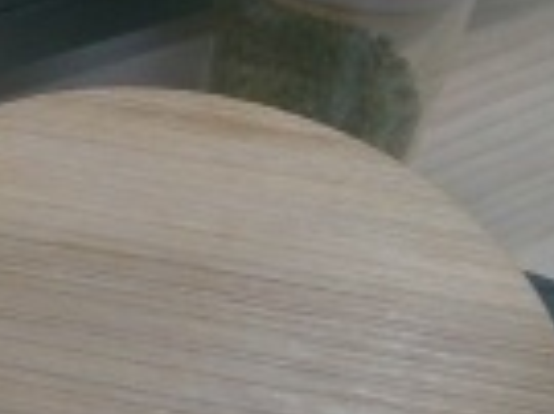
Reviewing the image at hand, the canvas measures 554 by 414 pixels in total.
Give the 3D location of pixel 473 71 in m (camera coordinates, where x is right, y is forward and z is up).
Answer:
(0.069, 0.356, 0.049)

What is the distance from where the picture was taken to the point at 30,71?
30.6 cm

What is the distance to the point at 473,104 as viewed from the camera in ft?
1.107

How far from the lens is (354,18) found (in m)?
0.221

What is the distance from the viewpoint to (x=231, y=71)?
248 mm

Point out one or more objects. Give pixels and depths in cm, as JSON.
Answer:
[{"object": "round wooden lid", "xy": [174, 399], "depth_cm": 6.0}]

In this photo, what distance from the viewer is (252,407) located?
61 millimetres

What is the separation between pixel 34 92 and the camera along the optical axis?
298 mm

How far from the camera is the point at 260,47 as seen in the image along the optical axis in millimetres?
236

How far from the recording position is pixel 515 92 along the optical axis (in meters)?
0.348
